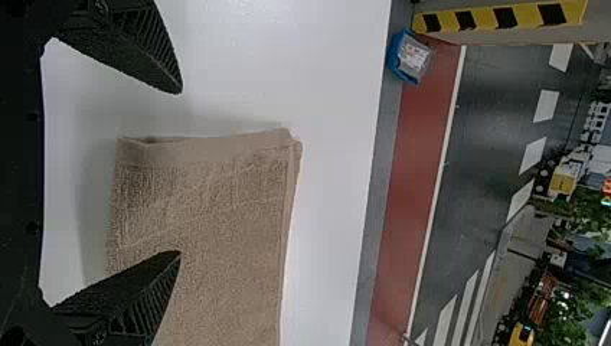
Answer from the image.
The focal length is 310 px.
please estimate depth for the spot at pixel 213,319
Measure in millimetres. Roughly 303 millimetres
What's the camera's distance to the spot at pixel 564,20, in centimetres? Roughly 140.9 centimetres
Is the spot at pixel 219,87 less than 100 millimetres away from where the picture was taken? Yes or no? No
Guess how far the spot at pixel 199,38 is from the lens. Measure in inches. Roughly 8.8 inches
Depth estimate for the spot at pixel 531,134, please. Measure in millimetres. Roughly 5562 millimetres
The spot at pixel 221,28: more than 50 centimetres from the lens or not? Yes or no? No
